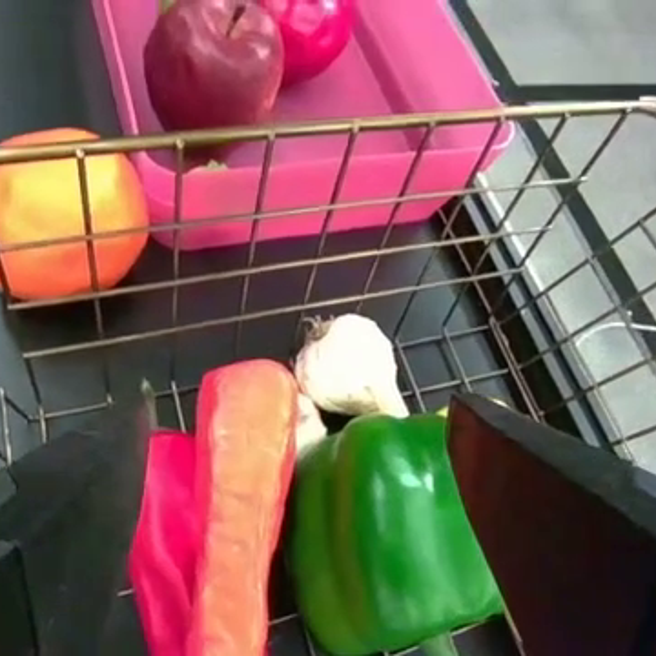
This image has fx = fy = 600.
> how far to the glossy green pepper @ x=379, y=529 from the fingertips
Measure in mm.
92 millimetres.
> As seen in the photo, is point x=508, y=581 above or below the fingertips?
Below.
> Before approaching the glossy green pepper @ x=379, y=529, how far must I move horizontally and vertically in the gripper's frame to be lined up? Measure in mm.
27 millimetres to the right and 69 millimetres down.
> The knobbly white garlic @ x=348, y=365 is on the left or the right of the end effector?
Right.
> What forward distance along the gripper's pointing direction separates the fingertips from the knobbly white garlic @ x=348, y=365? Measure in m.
0.128 metres.
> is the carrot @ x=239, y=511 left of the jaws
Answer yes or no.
Yes.
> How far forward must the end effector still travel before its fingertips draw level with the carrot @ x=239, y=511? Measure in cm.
6.2 centimetres.
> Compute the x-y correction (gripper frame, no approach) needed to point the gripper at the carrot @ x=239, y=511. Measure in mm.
16 millimetres to the left and 68 millimetres down.
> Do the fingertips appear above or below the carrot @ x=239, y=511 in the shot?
Above.
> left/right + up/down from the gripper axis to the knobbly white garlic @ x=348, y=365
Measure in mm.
27 millimetres to the right and 47 millimetres down.
